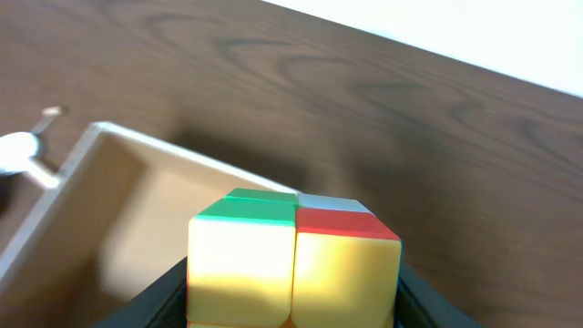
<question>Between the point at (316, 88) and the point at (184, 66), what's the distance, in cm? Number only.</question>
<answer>18.1</answer>
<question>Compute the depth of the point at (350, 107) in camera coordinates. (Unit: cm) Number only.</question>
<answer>38.7</answer>
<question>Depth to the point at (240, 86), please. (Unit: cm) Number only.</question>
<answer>39.2</answer>
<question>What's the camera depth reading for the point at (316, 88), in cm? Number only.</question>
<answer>39.6</answer>
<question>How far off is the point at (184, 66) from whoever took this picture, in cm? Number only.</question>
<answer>39.9</answer>
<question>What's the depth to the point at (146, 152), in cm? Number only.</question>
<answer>28.5</answer>
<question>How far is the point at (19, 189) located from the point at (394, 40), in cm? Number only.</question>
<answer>51.5</answer>
